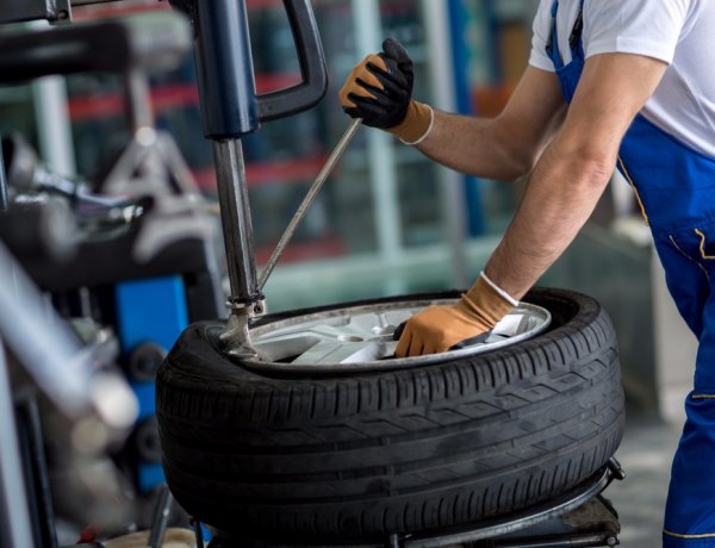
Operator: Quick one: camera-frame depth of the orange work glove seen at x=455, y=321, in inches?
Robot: 91.4 in from the camera.
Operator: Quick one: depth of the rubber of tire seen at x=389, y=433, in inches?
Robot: 82.1 in from the camera.
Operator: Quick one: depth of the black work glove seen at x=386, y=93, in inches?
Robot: 107.0 in from the camera.
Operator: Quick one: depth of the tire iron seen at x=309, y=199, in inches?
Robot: 95.5 in from the camera.
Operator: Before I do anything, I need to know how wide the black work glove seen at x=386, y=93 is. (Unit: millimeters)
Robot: My estimate is 117 mm.
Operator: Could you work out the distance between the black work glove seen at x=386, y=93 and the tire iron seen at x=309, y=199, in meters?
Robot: About 0.363 m apart.
